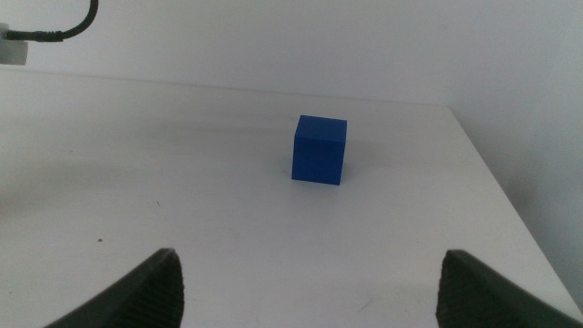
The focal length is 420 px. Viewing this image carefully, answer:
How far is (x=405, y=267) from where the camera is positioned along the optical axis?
338 millimetres

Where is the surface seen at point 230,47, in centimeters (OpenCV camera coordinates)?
(-8.9, -17.1, 62.2)

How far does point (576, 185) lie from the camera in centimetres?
53.7

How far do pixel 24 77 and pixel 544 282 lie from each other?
0.694 metres

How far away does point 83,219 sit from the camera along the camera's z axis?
364mm

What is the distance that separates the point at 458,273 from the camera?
0.107 m

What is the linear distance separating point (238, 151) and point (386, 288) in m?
0.240

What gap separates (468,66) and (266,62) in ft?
0.968

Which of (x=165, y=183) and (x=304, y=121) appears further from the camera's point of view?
(x=304, y=121)

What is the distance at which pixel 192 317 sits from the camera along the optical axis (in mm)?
284

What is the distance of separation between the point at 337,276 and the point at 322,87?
380 millimetres

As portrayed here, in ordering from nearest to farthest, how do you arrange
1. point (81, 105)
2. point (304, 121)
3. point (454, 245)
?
point (454, 245) → point (304, 121) → point (81, 105)

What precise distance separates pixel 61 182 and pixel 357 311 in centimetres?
30.2

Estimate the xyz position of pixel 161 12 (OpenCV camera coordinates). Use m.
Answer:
(-0.185, -0.215, 0.604)

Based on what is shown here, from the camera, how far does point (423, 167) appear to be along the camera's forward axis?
1.584 ft

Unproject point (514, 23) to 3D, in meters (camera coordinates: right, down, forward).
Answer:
(0.307, -0.193, 0.587)

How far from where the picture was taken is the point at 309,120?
17.92 inches

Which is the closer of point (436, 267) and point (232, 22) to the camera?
point (436, 267)

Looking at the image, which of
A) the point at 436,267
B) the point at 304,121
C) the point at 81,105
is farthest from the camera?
the point at 81,105

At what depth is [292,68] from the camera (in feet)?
2.078

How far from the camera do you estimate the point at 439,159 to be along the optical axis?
50.1 cm

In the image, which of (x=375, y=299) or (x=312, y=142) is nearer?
(x=375, y=299)

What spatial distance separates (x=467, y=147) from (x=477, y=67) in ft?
0.509
